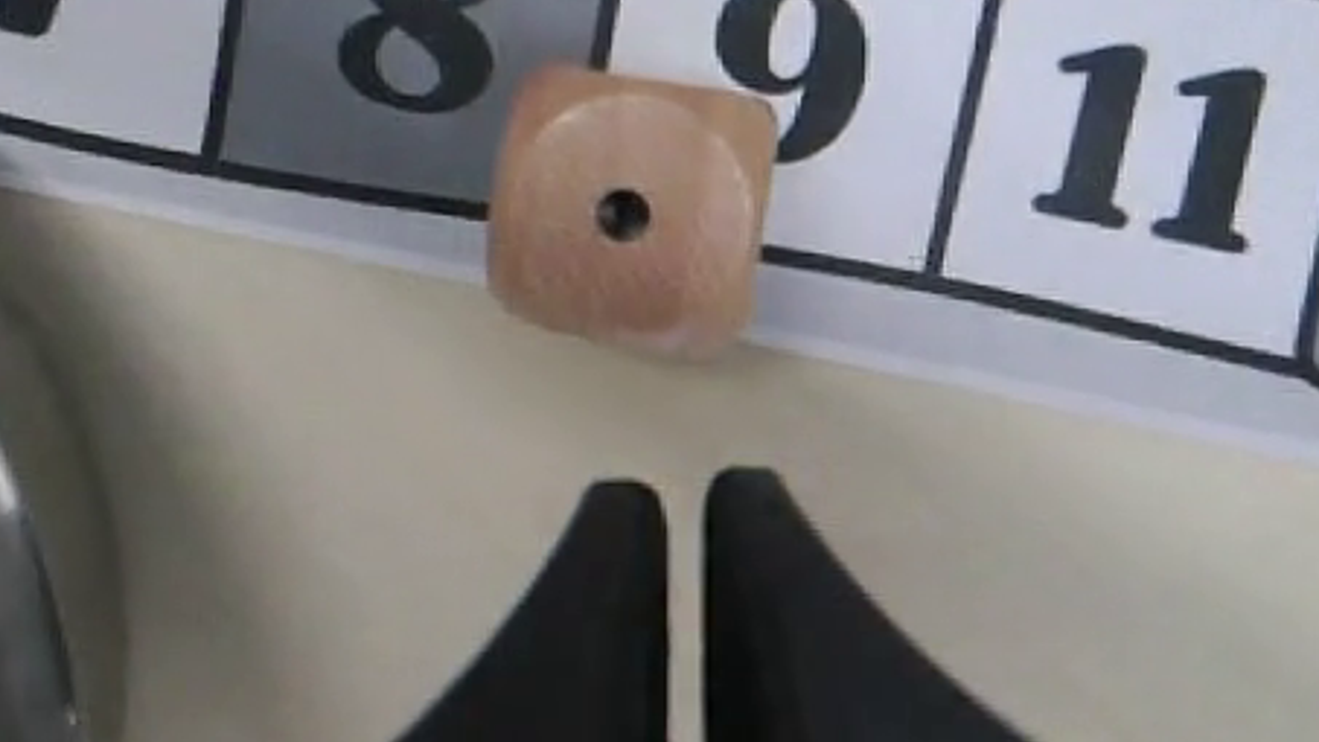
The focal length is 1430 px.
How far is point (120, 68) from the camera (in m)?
0.182
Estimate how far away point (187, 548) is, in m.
0.187
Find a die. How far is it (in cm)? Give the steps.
Position in the image: (633, 181)
Opposite edges: (495, 190), (762, 235)
Size in pixels = sqrt((762 - 495)^2 + (235 - 190)^2) = 271 px
Real size ≈ 2.9 cm
Distance = focal length * real size / size in pixels = 1430 * 2.9 / 271 = 15.3 cm
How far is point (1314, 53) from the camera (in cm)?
17.8
